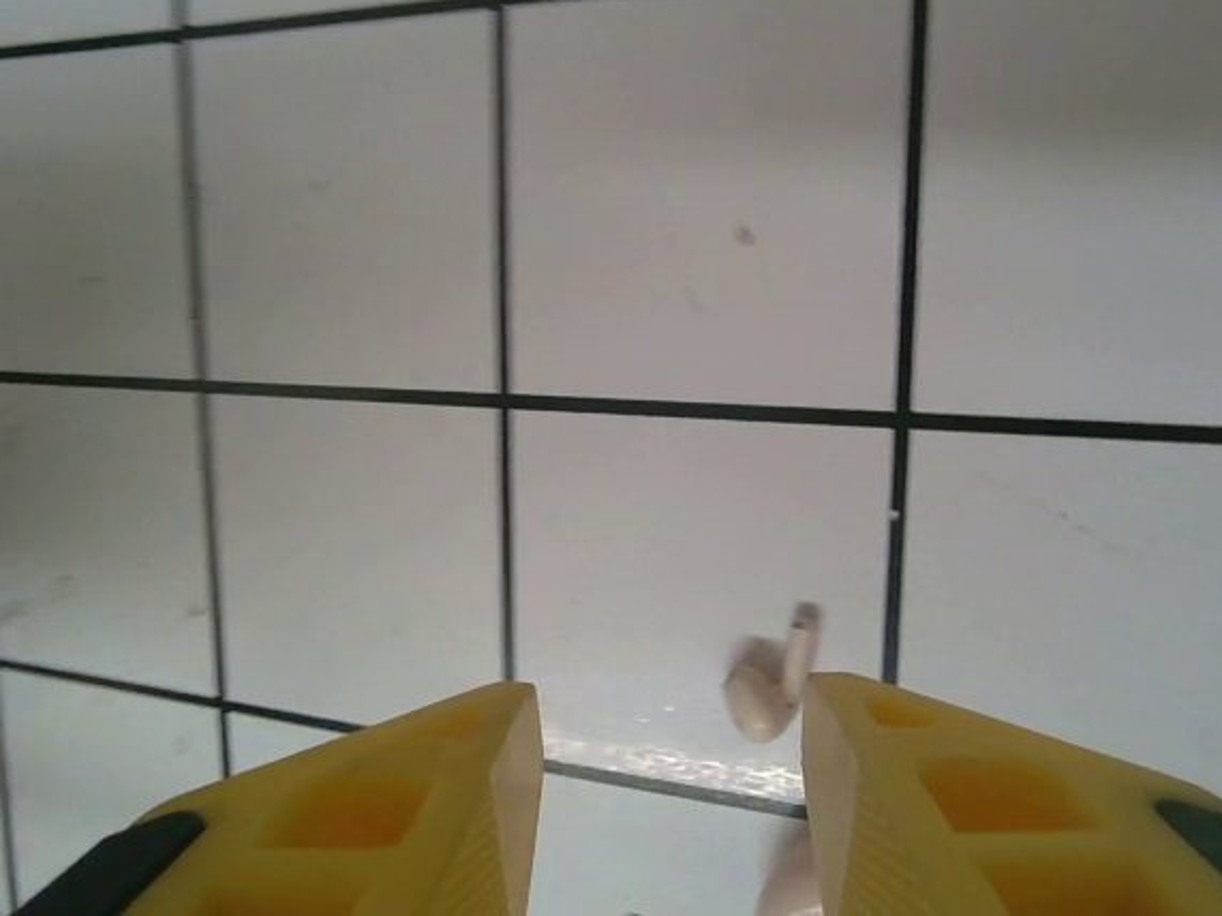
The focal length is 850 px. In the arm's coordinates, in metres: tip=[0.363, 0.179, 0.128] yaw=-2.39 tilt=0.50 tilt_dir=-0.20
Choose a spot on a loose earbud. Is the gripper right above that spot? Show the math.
Loose earbud: pixel (771, 688)
Spot straight below the gripper: (810, 526)
Error right in the picture ≈ -0.011 m
Error up in the picture ≈ -0.041 m
Picture right, in the arm's axes = (cos(yaw), sin(yaw)) = (cos(-2.39), sin(-2.39)) = (-0.731, -0.683)
Picture up, in the arm's axes = (-sin(yaw), cos(yaw)) = (0.683, -0.731)
Move = error right · picture right + error up · picture up = -0.011 · (-0.731, -0.683) + (-0.041) · (0.683, -0.731) = (-0.020, 0.037) m
New position = tip + move = (0.363, 0.179) + (-0.020, 0.037) = (0.343, 0.216) m
Length of the move = √((-0.020)² + 0.037²) = 0.042 m
Lined up (within 0.02 m)? 0.042 ≥ 0.02, so no
